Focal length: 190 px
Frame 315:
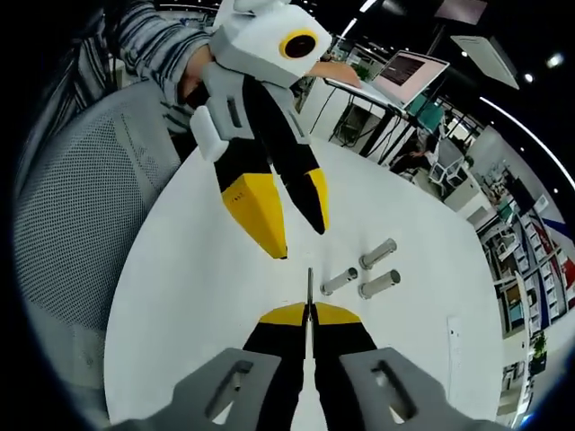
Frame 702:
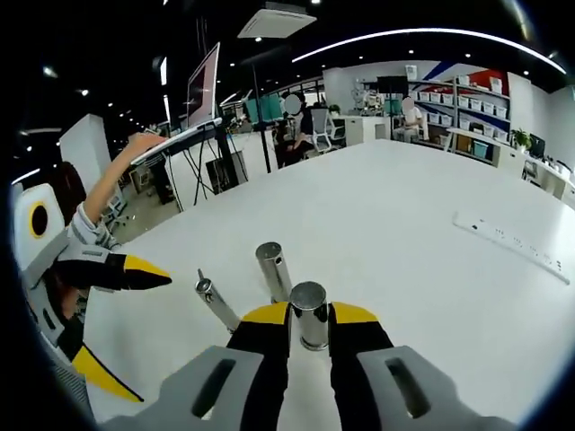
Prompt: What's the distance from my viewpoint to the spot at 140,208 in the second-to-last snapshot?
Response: 20.2 centimetres or so.

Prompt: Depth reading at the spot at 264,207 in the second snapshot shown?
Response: 33.5 centimetres.

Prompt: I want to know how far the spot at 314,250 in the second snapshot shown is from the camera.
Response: Maybe 22.4 centimetres.

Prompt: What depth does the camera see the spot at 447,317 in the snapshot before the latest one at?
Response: Somewhere near 28.0 centimetres.

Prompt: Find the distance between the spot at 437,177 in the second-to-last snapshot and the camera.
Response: 195.9 centimetres, roughly.

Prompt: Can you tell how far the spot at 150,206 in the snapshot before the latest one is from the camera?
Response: 22.1 centimetres or so.

